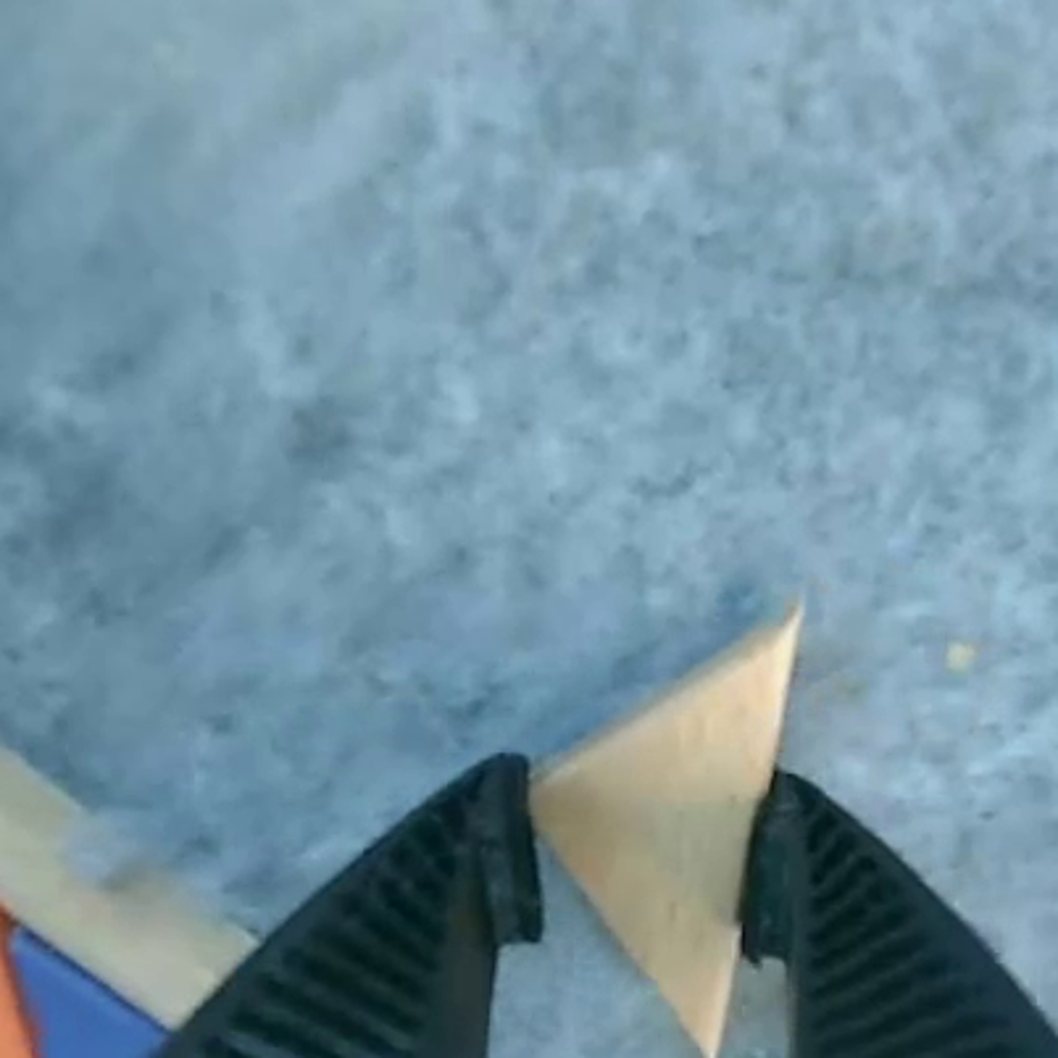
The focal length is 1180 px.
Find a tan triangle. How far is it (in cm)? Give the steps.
Position in the image: (648, 806)
Edges: (532, 791), (749, 832)
Apparent size = √((749 − 532)² + (832 − 791)²) = 221 px
Actual size ≈ 2.2 cm
Depth = focal length × actual size ÷ apparent size = 1180 × 2.2 ÷ 221 = 11.7 cm
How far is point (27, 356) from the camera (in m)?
0.118
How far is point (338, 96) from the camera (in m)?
0.108
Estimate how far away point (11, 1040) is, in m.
0.133
